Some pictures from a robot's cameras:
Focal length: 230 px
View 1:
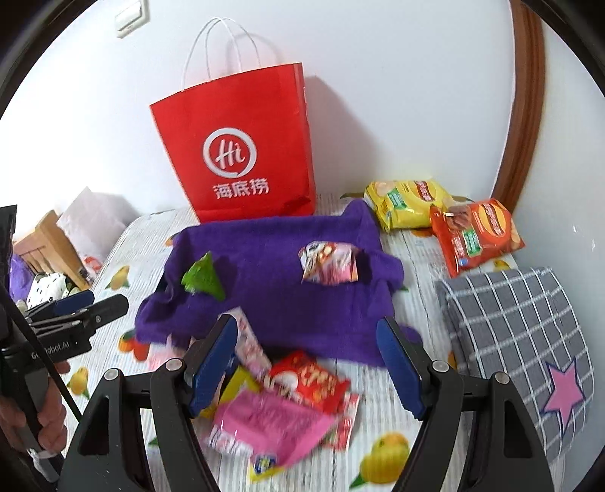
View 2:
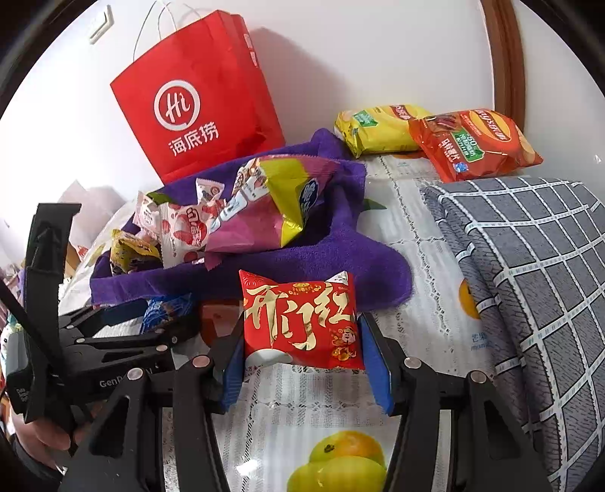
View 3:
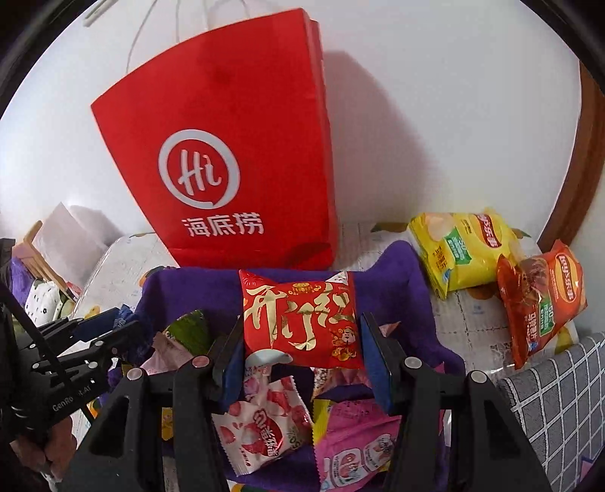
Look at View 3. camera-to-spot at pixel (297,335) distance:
4in
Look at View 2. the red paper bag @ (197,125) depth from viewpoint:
11in
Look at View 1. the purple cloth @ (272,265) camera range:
14in
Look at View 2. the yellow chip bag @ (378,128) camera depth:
11in
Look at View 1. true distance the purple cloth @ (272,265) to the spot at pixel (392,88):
15in
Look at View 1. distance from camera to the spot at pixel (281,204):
15in
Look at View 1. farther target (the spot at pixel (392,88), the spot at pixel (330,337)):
the spot at pixel (392,88)
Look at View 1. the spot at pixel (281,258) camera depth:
14in
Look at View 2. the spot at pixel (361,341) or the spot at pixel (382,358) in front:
the spot at pixel (382,358)
